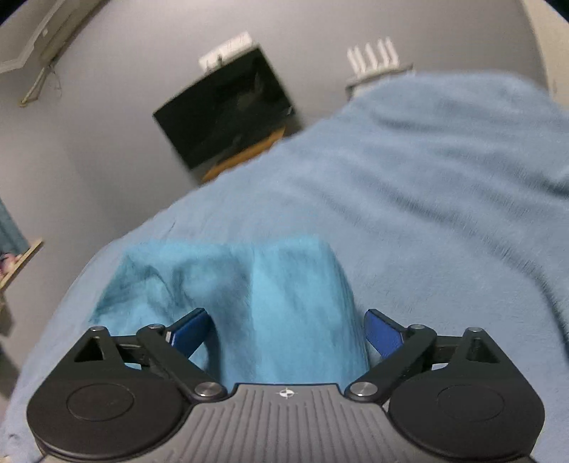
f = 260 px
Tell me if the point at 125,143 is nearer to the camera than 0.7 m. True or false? False
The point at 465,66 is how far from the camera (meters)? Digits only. 1.147
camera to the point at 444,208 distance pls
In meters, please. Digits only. 0.219
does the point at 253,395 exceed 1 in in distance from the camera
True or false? True
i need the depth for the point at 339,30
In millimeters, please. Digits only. 1172
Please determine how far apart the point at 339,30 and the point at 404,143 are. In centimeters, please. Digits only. 142.7
